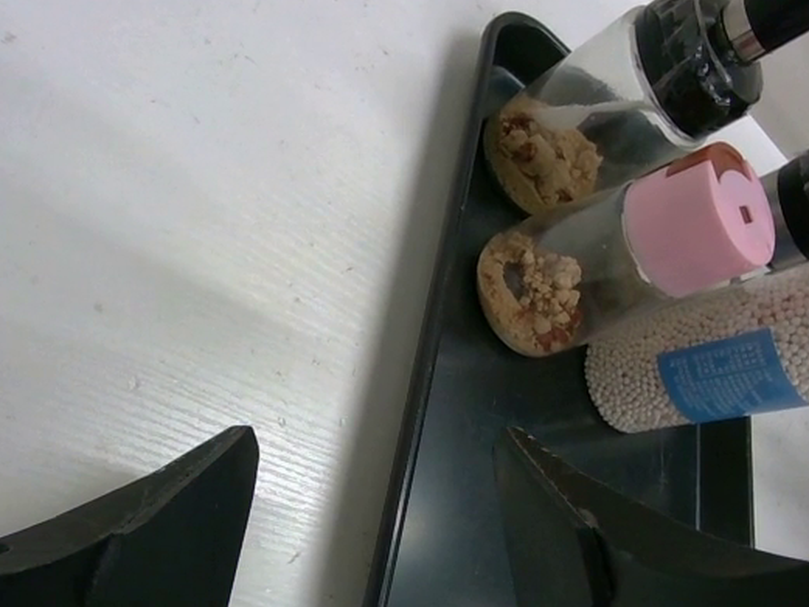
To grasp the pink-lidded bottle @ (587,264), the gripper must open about 4.9 centimeters.
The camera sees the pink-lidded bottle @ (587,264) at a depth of 23.4 centimeters.
